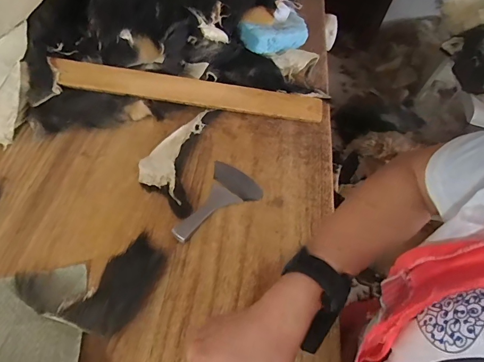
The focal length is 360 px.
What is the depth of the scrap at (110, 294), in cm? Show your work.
Edges: (23, 302), (166, 254)
Real span ≈ 17.3 cm
Span in pixels = √((166 - 23)² + (302 - 254)²) = 151 px
Depth = focal length × real span / span in pixels = 360 × 17.3 / 151 = 41.2 cm
